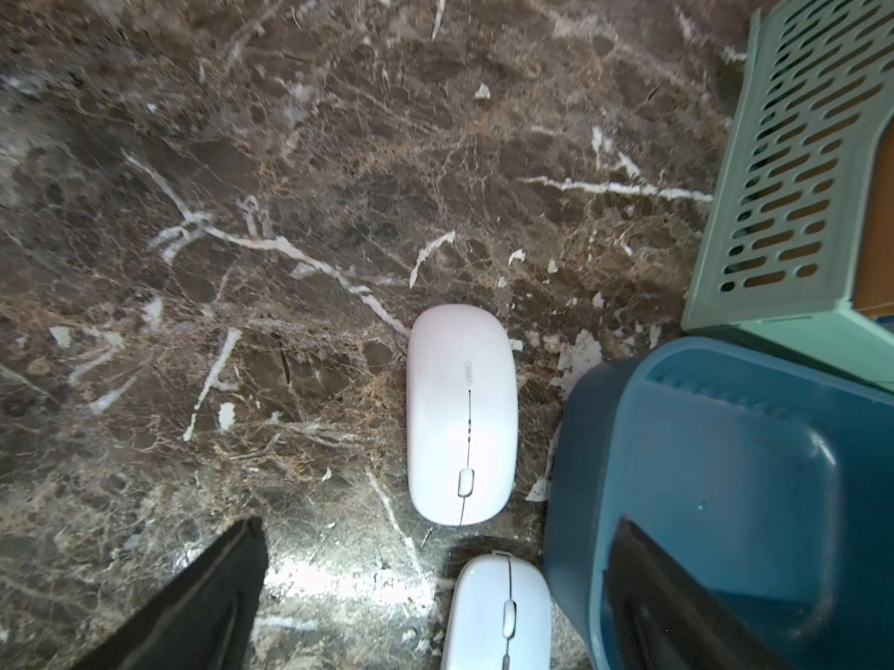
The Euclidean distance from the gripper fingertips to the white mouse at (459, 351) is 11.6cm.
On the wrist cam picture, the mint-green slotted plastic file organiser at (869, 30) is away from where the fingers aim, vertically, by 12.5cm up.
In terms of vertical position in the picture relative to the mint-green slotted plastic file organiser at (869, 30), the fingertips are further down.
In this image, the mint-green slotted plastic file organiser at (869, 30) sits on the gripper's right.
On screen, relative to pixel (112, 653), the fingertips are higher.
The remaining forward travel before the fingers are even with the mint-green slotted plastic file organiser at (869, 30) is 21.1cm.
